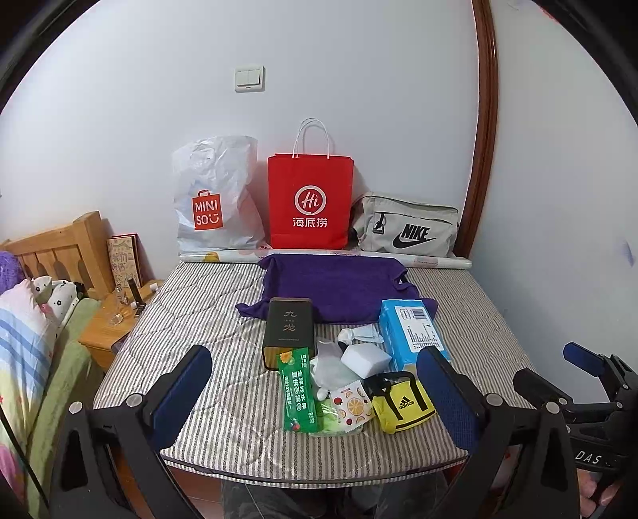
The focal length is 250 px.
Question: Depth difference? the red paper bag at column 310, row 200 vs. the dark tea box at column 289, row 327. (in centimetres) Reply in plain English.
Answer: Approximately 26.2 centimetres.

Question: Work out how far the purple cloth at column 335, row 286 is from the camera's viewpoint. (in centimetres) Reply in plain English.
Answer: Around 58.5 centimetres.

Question: Find the depth of the white Miniso bag at column 215, row 200. (in centimetres) Reply in plain English.
Answer: Roughly 56.7 centimetres.

Question: Is the paper roll at column 435, row 262 less than 100 centimetres away from where the picture was taken?
Answer: Yep

Question: Please tell me whether the grey Nike bag at column 407, row 232 or the point at column 231, row 394 is farther from the camera. Reply in plain English.
Answer: Farther: the grey Nike bag at column 407, row 232

Question: Which has the larger distance to the camera, the white sponge block at column 365, row 359 or the point at column 218, row 247? Reply in plain English.
Answer: Farther: the point at column 218, row 247

Question: How much distance separates the camera from the point at column 431, row 289? (in centimetres) Reply in plain English.
Answer: Its depth is about 60.7 centimetres.

